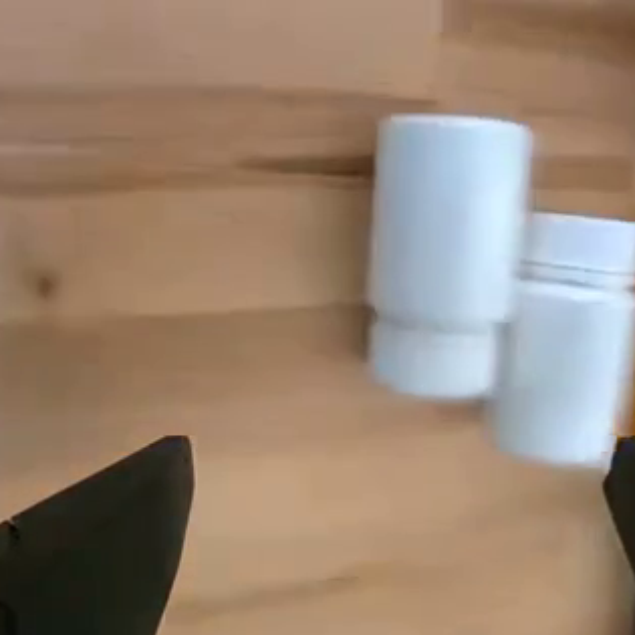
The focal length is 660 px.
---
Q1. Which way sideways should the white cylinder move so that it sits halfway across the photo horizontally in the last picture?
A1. left

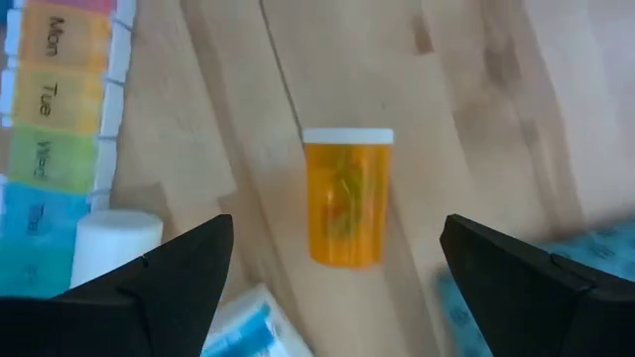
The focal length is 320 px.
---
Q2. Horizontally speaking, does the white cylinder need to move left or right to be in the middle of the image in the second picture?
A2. right

